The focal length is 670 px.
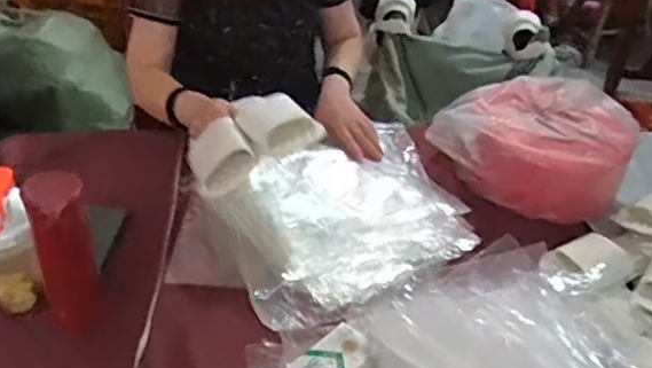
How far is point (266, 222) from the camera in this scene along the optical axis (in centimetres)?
101.3

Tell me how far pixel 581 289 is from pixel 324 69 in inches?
26.35

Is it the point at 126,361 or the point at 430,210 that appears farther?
the point at 430,210

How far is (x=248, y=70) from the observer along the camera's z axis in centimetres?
123.1

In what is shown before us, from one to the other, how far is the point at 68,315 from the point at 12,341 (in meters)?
0.070

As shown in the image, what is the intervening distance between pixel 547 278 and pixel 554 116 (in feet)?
1.175

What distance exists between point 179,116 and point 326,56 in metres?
0.382

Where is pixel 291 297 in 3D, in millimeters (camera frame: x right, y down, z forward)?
(-46, 152, 906)

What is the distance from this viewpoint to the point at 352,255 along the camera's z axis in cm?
95.5

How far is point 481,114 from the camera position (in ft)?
3.430

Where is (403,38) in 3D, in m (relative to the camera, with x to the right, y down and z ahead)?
(0.183, -0.342, 1.569)

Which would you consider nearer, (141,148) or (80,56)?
(141,148)

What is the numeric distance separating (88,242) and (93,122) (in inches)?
48.37

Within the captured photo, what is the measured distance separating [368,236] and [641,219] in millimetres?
426

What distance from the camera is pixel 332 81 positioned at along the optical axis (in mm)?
1228

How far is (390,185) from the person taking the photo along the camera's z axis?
110.8 cm

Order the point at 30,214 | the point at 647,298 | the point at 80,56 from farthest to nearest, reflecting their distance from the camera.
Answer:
1. the point at 80,56
2. the point at 647,298
3. the point at 30,214

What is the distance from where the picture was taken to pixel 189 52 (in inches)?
48.37

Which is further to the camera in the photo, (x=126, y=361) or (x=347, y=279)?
(x=347, y=279)

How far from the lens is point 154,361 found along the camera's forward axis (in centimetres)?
82.5

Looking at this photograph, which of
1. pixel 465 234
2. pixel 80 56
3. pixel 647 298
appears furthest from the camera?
pixel 80 56

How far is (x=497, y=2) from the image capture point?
5.363 ft

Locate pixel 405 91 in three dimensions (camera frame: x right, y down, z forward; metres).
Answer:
(0.181, -0.212, 1.529)
